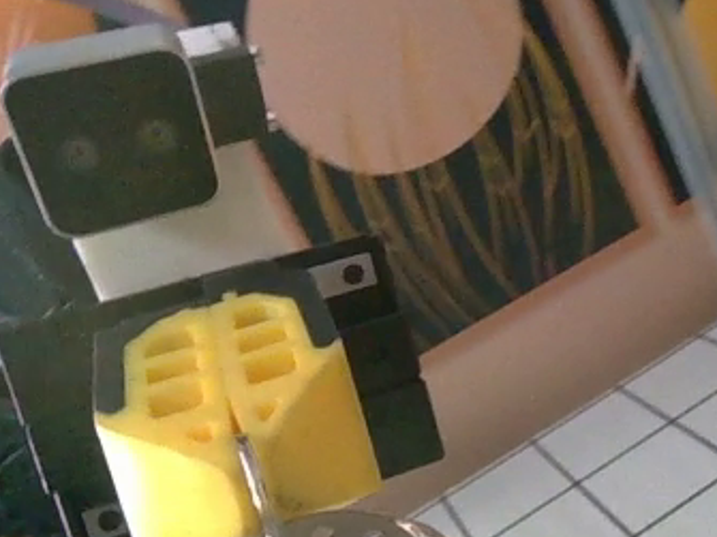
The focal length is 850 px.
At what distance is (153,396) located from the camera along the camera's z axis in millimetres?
176

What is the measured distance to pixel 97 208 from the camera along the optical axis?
214 mm

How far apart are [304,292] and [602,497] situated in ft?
1.752

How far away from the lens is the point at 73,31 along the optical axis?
73.0 centimetres

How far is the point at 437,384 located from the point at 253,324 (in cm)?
64.6

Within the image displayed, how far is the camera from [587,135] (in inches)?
32.47

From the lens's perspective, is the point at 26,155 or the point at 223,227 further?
the point at 223,227

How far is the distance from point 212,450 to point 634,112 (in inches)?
30.00

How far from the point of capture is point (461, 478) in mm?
809

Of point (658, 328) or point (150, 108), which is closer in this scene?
point (150, 108)

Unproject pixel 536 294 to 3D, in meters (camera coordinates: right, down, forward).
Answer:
(0.180, 0.026, 0.839)

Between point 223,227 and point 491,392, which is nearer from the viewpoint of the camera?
point 223,227

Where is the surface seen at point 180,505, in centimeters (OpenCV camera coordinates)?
(-3.2, 4.4, 16.0)

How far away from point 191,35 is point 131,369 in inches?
3.71

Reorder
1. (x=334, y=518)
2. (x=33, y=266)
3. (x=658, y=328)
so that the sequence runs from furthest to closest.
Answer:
(x=658, y=328)
(x=33, y=266)
(x=334, y=518)

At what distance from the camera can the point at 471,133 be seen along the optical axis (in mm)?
806

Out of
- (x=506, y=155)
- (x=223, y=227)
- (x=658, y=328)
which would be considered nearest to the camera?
(x=223, y=227)

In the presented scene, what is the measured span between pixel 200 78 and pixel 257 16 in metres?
0.571

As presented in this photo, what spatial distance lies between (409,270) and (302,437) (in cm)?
65.6

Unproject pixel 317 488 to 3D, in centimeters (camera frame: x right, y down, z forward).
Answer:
(-0.7, 4.2, 16.2)

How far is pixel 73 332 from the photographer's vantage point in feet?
0.719

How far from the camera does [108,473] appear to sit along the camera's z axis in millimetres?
224

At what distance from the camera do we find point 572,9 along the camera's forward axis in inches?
31.52
